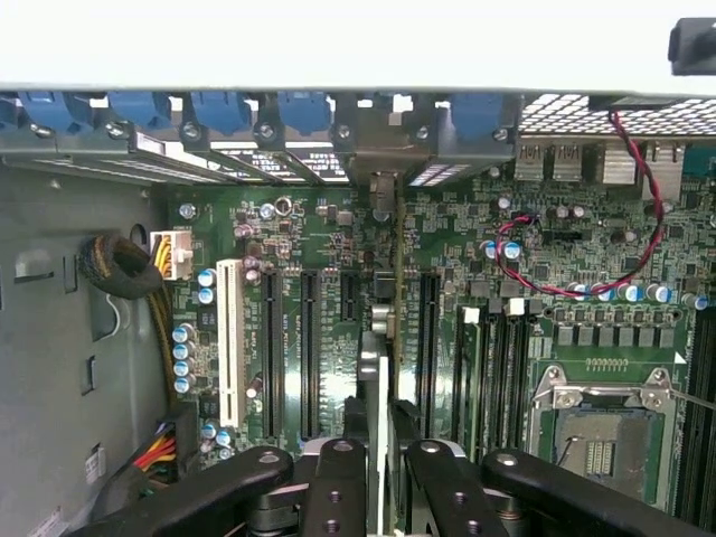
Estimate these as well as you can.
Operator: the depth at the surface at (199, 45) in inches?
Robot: About 3 in from the camera.
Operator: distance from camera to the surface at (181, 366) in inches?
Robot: 9 in or so.
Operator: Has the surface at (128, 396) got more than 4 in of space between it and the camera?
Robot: Yes
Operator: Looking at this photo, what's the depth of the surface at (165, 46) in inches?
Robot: I'd estimate 3 in.
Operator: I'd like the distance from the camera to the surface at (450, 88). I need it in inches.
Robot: 3 in from the camera.
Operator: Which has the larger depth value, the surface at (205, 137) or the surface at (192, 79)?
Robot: The surface at (205, 137), by depth.
